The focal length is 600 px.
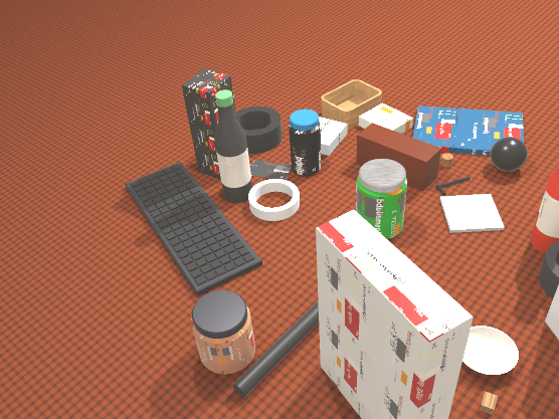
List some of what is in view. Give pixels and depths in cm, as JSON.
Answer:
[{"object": "block", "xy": [489, 403], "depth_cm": 83.2}, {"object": "tile", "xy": [471, 213], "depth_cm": 112.2}, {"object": "box", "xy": [386, 119], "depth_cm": 133.4}, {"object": "jar", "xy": [305, 142], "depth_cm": 118.4}]

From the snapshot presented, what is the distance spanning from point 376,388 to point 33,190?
0.883 meters

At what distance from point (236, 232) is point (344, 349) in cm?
39.1

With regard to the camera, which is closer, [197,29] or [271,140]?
[271,140]

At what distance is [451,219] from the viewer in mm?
1114

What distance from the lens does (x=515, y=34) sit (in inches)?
63.93

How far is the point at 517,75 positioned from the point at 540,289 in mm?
672

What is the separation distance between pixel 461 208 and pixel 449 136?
222 mm

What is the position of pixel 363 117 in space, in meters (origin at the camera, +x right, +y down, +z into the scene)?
(0.184, -0.204, 1.347)

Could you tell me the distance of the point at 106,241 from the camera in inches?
44.89

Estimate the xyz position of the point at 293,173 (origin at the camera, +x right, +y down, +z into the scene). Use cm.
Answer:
(2.8, -7.5, 125.8)

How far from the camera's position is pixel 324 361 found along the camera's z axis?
880mm

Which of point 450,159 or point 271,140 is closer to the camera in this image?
point 450,159

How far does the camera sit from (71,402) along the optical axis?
88.1 cm

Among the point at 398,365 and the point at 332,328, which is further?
the point at 332,328

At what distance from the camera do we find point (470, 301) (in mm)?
980

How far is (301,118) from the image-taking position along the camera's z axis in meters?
1.178

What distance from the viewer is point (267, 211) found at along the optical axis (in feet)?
3.733
